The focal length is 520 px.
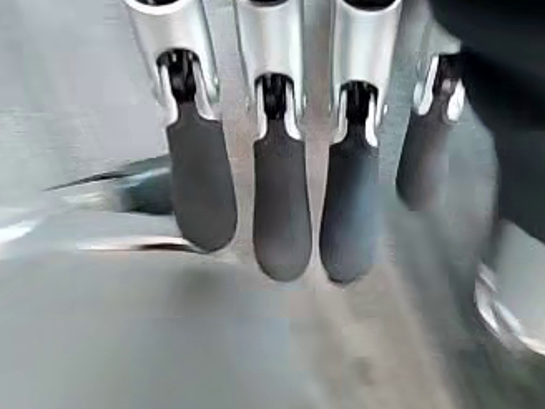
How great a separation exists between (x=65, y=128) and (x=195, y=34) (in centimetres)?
52.0

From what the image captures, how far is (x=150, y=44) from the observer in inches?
4.62

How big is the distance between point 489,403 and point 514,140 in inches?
26.42

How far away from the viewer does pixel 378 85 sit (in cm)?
13.2

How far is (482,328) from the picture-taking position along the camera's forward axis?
0.652 metres

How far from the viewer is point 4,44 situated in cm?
58.7

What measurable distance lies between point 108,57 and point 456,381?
22.53 inches

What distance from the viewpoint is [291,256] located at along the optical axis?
14.7 cm

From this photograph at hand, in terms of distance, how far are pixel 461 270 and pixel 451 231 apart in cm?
5.3

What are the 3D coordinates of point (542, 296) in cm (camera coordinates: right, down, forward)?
(6.5, 2.2, 11.6)

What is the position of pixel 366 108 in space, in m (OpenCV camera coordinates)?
(0.025, -0.025, 0.136)

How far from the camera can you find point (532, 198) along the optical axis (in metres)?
0.108

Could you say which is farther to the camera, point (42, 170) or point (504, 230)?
point (42, 170)

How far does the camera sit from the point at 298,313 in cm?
63.3

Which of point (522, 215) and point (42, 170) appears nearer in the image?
point (522, 215)

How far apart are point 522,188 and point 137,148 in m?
0.537

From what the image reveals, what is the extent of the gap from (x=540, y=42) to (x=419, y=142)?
6.7 centimetres

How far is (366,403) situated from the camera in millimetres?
642

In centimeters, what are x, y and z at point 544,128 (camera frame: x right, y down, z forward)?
(4.8, -1.4, 8.7)

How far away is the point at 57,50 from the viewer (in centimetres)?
59.6
